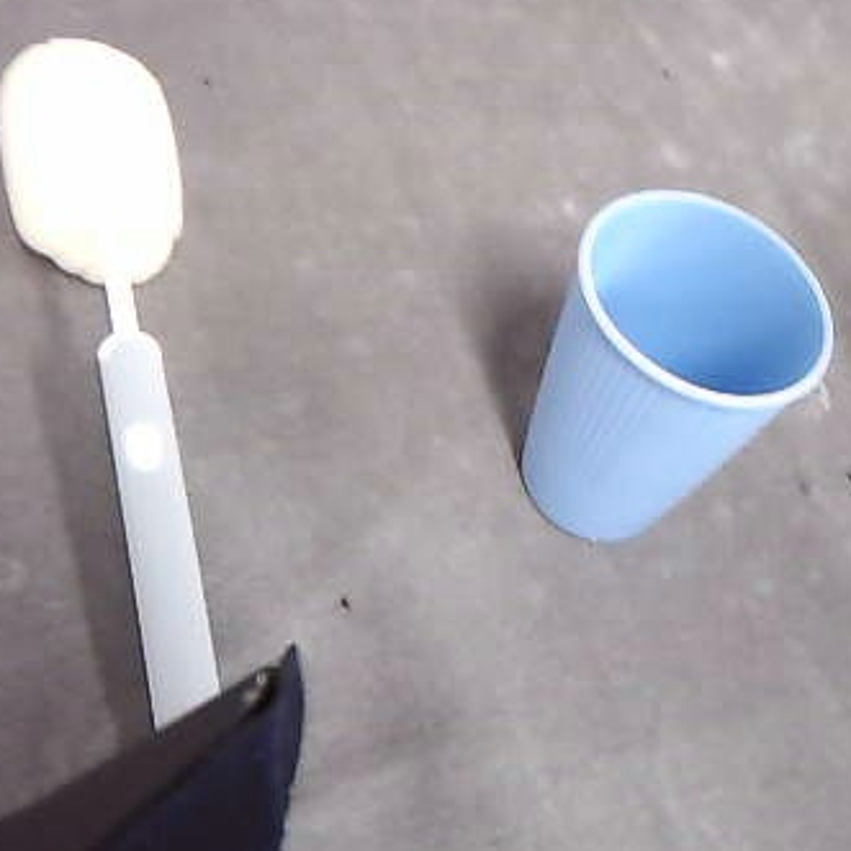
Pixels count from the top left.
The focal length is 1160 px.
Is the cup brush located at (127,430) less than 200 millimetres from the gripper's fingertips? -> Nope.
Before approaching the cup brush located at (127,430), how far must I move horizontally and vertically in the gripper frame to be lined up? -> Left by 145 millimetres, down by 47 millimetres.
